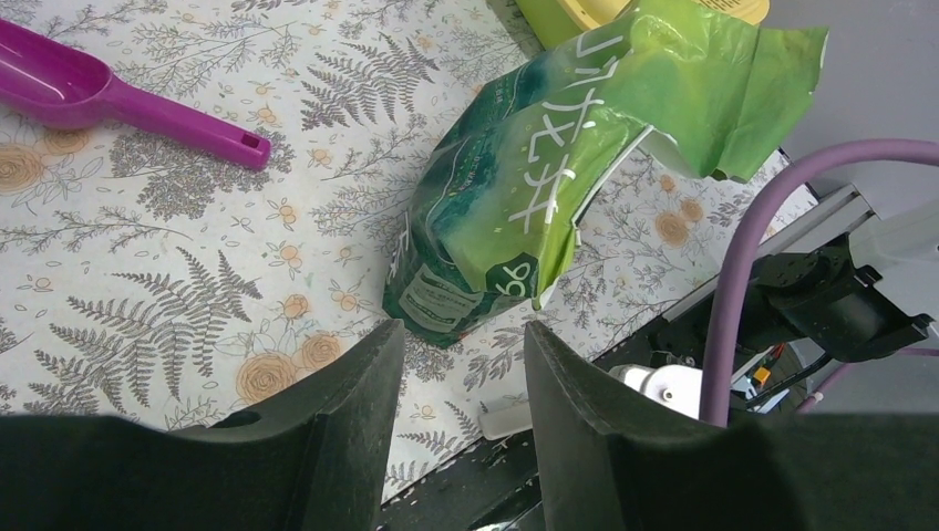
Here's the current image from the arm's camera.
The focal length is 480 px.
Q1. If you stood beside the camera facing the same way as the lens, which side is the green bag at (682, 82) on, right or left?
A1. right

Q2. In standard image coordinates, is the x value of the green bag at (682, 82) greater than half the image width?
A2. yes

